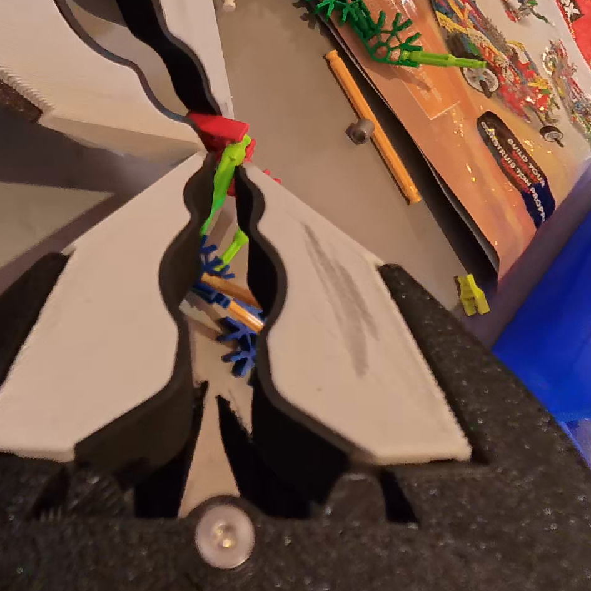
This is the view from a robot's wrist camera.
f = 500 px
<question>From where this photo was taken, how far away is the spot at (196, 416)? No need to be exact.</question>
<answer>7in.</answer>
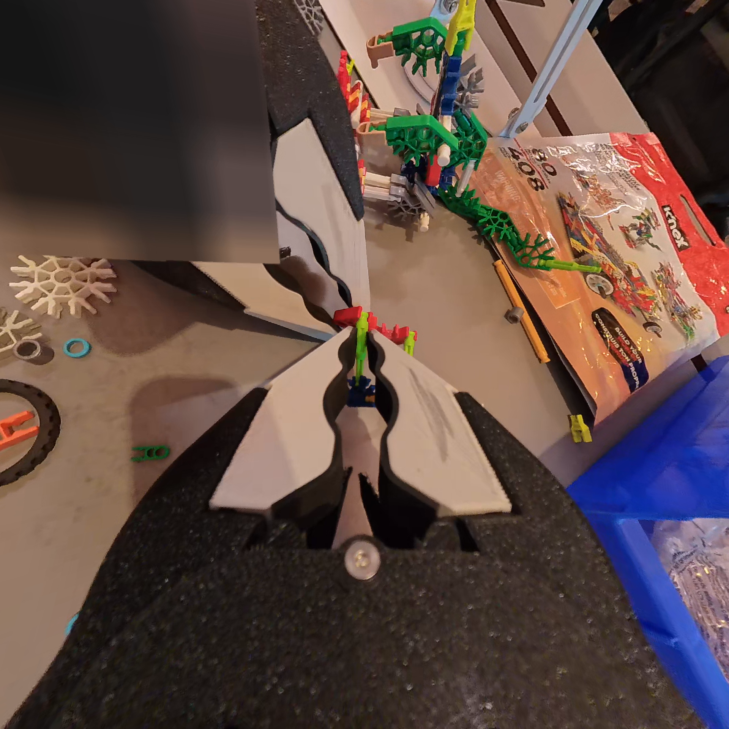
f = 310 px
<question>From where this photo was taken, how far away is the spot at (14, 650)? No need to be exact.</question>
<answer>4in.</answer>
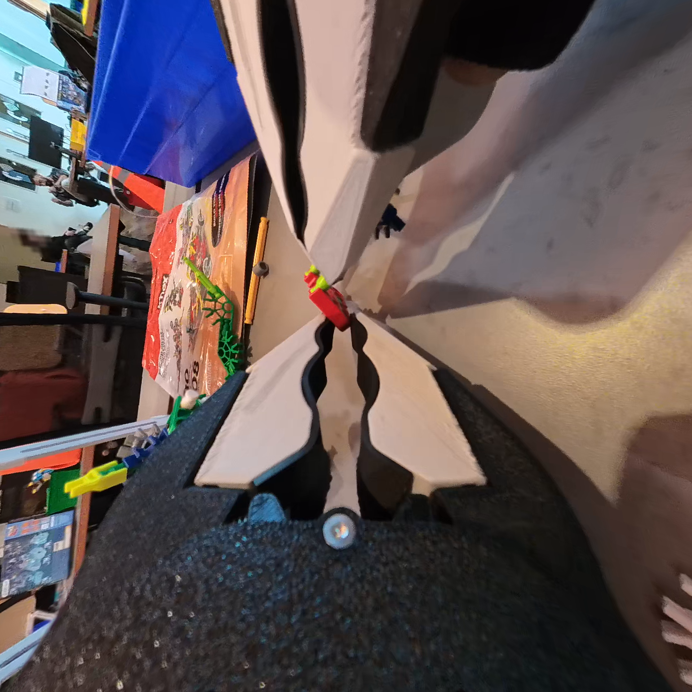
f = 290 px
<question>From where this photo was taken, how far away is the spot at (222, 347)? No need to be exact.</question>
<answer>9in.</answer>
